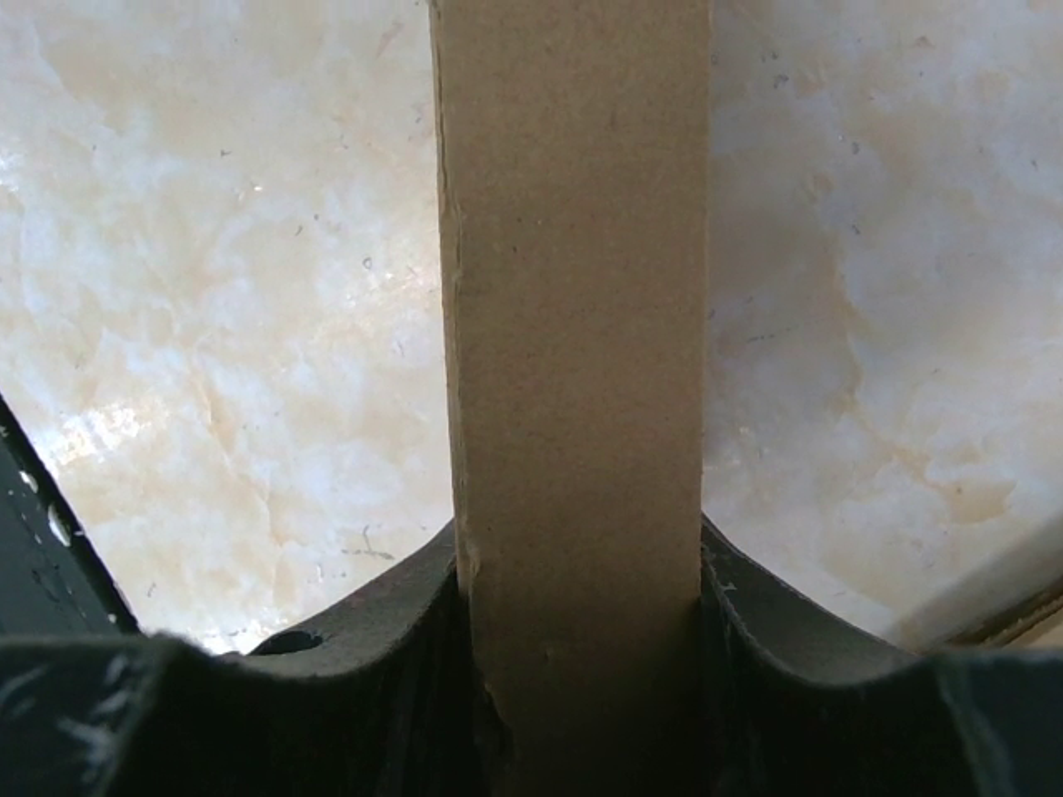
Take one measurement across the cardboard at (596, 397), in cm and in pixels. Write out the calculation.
Physical size ≈ 2.6 cm
Endpoints: (450, 397), (701, 397)
Size in pixels = 701 - 450 = 251 px
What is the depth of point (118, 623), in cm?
24.9
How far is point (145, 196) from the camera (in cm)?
21.7
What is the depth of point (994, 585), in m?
0.23
